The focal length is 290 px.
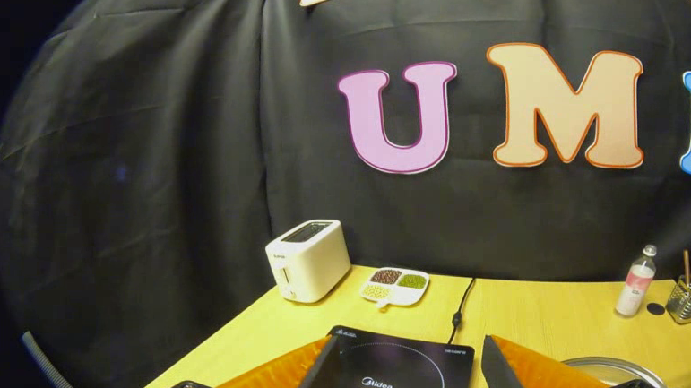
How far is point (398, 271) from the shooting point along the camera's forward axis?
727 mm

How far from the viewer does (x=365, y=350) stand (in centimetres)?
41.7

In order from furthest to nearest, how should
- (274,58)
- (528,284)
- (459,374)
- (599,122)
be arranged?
(274,58) > (528,284) > (599,122) > (459,374)

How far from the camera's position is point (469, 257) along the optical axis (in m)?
0.649

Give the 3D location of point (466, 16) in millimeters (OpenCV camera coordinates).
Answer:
(238, -474, 496)

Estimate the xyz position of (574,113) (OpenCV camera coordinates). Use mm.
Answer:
(446, -207, 426)

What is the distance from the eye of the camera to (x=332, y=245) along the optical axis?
0.716 meters

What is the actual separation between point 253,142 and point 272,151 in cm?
8.2

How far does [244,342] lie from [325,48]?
855mm

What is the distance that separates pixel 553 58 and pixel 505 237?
0.488 meters

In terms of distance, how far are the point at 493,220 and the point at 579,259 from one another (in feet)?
0.842

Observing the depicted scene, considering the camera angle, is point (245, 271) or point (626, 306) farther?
point (245, 271)

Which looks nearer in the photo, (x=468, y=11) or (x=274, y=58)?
(x=468, y=11)

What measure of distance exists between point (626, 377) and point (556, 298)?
315 mm

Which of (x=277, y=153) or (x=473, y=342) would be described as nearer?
(x=473, y=342)

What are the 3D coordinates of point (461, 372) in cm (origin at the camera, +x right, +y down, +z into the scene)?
(15.9, 30.6, 32.7)

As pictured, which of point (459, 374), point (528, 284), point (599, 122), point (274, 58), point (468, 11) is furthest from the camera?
point (274, 58)

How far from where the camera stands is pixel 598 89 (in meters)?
0.379

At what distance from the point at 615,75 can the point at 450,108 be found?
0.396m

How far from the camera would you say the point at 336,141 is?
76.6 centimetres

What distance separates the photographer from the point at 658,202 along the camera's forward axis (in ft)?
1.164

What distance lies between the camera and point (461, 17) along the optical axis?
1.651ft

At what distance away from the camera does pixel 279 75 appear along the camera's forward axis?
2.712 ft
